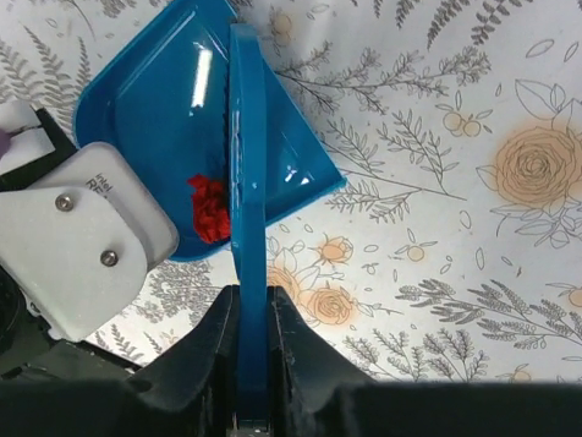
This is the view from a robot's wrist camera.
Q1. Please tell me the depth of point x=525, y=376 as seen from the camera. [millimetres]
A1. 291 mm

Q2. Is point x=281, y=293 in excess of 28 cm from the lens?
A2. No

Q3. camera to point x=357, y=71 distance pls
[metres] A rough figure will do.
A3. 0.26 m

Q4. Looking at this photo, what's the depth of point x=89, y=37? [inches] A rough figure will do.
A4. 12 in

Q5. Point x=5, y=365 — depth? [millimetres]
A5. 189 mm

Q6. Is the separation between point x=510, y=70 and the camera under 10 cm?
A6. No

